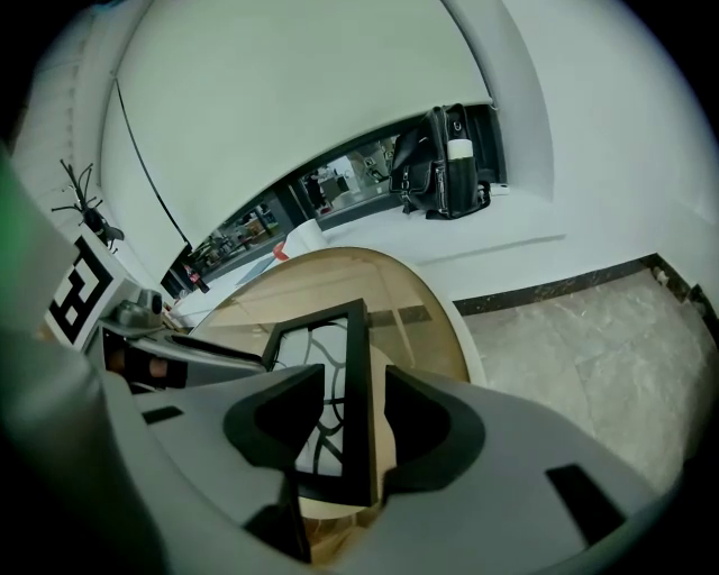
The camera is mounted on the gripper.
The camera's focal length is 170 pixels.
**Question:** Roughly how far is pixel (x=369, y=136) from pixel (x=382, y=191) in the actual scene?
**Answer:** 31.1 cm

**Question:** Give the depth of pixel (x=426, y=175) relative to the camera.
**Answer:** 36.1 cm

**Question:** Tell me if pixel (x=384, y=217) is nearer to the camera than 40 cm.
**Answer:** Nope

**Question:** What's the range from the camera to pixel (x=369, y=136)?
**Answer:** 46.5 cm

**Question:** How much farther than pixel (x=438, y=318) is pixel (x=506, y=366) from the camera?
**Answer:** 27.1 cm

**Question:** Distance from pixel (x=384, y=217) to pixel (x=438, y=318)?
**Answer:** 55.1 cm

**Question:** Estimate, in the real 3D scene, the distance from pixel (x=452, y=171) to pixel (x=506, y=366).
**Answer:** 57.5 cm

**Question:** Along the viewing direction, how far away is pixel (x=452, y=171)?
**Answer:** 32.3 cm

